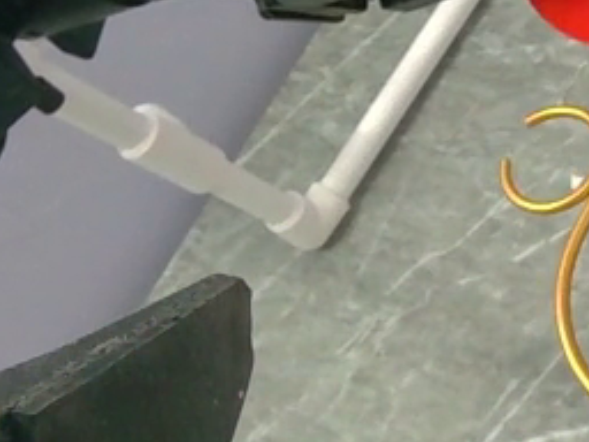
Is pixel (327, 90) further back in the scene than pixel (431, 390)?
=> Yes
What distance separates pixel (509, 291) from the camera?
=> 67.2 cm
pixel (518, 316) or pixel (380, 111) nearer to camera
=> Pixel (518, 316)
Looking at this photo, is pixel (242, 369) or pixel (14, 194) farther from where the picture was taken?
=> Pixel (14, 194)
Q: distance between pixel (14, 194) and pixel (327, 90)?
=> 25.2 cm
Say how far pixel (242, 369) is from pixel (518, 316).
=> 53.1 cm
Estimate the true distance between pixel (380, 111) and pixel (509, 291).
=> 19.1 cm
